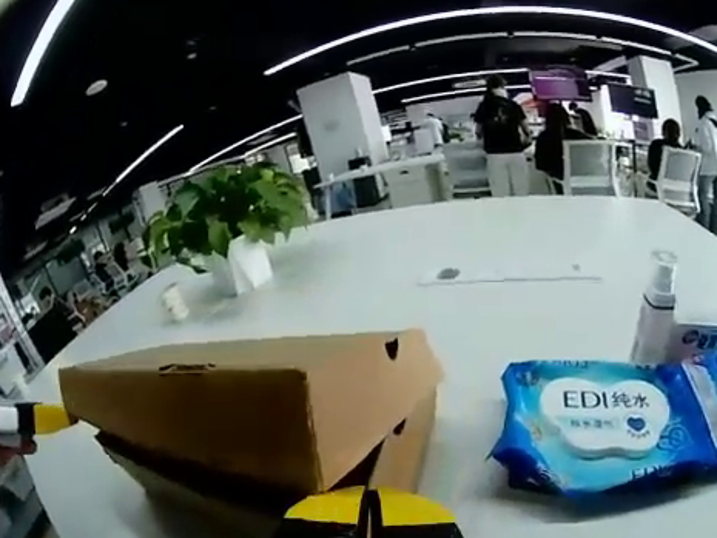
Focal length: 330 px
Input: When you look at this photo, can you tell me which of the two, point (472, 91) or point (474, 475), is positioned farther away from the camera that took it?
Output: point (472, 91)
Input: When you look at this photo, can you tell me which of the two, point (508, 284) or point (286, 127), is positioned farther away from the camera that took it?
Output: point (286, 127)
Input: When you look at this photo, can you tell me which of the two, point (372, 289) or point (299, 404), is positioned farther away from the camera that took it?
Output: point (372, 289)
